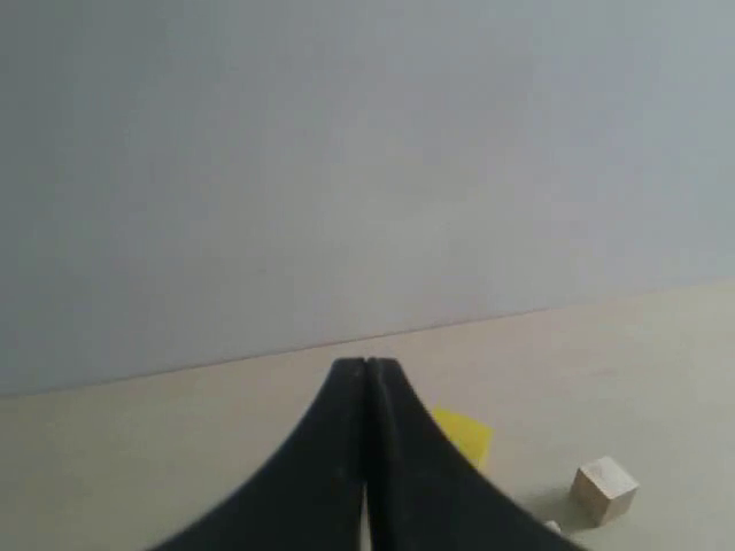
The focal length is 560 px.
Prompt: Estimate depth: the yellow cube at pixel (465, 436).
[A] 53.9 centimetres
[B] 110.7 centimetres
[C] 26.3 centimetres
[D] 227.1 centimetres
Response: A

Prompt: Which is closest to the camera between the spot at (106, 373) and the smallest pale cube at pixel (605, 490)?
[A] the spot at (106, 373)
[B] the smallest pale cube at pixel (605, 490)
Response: B

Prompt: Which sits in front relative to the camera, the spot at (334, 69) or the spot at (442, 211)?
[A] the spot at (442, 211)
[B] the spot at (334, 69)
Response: B

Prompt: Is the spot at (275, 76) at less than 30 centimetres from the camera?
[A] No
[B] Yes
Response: A

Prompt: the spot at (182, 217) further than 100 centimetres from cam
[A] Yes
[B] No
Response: B

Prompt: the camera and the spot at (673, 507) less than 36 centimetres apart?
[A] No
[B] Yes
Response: A

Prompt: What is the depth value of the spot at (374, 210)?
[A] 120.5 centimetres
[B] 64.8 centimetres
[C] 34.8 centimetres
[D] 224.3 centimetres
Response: B

